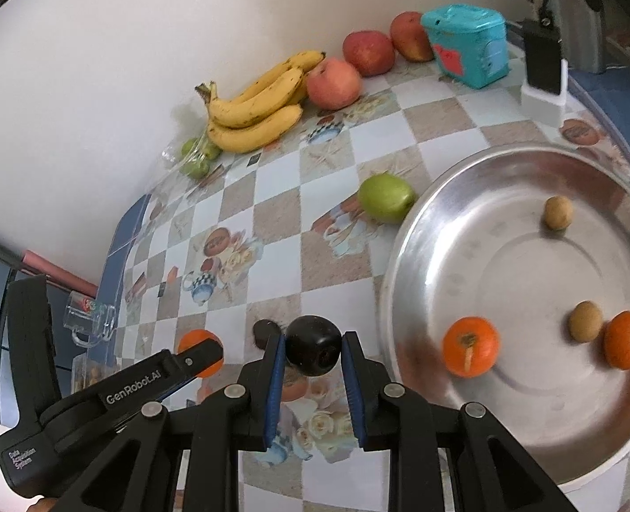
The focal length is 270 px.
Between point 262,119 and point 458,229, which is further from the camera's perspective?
point 262,119

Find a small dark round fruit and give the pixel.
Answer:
(314, 344)

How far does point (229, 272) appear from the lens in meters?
0.298

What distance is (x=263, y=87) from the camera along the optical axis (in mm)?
340

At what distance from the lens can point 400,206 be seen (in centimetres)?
18.9

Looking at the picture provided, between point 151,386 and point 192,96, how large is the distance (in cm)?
51.3

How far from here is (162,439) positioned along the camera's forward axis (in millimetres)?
53

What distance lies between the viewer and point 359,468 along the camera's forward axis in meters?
0.148

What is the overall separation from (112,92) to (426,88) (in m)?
0.575

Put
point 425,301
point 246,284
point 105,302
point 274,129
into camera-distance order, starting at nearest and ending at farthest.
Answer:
point 425,301 < point 246,284 < point 274,129 < point 105,302

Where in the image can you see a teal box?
(467, 45)

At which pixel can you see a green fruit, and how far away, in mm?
[385, 198], 192 mm

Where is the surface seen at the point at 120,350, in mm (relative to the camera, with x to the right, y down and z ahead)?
(-364, 171, 391)

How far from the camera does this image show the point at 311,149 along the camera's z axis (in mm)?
307

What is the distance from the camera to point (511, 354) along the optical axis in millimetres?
133

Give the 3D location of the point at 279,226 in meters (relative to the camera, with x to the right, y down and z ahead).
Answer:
(-0.037, -0.031, 0.285)

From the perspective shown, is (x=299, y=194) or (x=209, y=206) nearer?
(x=299, y=194)

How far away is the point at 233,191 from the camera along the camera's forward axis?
357mm

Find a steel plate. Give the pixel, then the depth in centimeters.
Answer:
(400, 249), 17.1 centimeters

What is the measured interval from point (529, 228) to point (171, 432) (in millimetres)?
233

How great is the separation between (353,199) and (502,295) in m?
0.154
